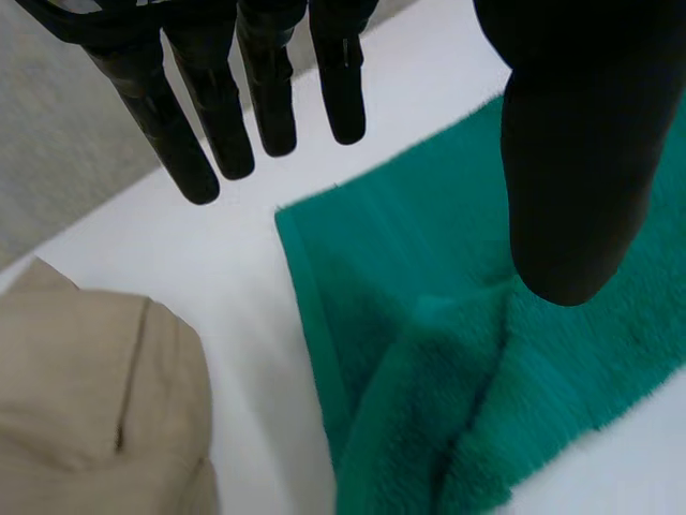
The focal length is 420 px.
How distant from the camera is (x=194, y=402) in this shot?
23.1 centimetres

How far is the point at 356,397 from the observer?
20.9cm

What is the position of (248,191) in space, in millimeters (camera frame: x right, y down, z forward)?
(-96, -70, 423)

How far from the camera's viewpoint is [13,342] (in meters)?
0.273

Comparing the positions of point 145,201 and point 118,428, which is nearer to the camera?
point 118,428

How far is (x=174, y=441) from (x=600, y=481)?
18.7 centimetres

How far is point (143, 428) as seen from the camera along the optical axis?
22.4 centimetres

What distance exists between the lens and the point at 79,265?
46.9cm

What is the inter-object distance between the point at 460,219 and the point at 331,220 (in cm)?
9.6

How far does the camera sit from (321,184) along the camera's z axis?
1.220 feet

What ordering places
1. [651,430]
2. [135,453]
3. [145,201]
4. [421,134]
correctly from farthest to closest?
[145,201] → [421,134] → [135,453] → [651,430]

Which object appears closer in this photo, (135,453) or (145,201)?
(135,453)

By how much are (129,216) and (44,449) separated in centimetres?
35.0

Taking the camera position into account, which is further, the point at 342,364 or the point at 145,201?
the point at 145,201

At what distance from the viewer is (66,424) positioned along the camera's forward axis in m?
0.229

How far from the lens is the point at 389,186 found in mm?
320

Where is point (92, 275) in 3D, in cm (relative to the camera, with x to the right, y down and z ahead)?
(-26.4, 1.5, 43.9)

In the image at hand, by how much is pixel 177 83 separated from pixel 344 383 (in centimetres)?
51.3

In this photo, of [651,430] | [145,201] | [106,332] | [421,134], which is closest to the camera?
[651,430]

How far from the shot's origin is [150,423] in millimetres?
225

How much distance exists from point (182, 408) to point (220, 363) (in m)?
0.043

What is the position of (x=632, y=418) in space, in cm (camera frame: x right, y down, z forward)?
(11.4, 6.2, 16.5)

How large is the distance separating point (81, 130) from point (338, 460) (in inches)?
21.39
